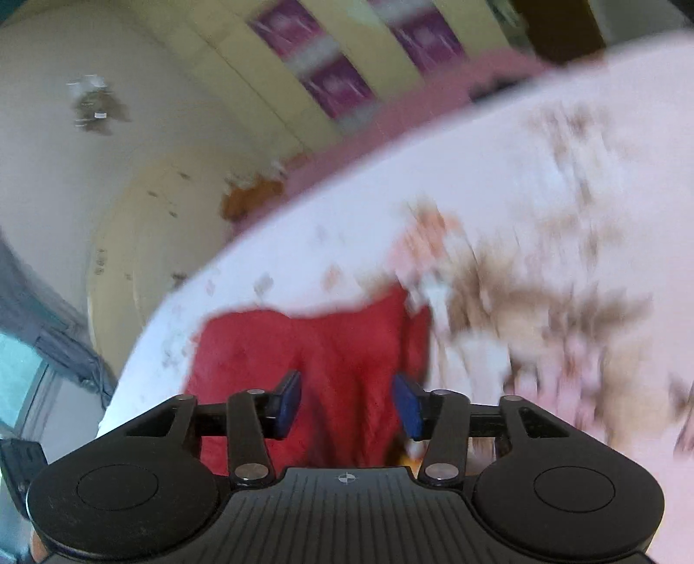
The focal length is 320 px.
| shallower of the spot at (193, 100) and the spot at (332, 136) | The spot at (193, 100) |
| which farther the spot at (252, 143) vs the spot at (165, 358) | The spot at (252, 143) |
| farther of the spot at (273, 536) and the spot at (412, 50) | The spot at (412, 50) |
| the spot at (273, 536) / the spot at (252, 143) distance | 2.58 m |
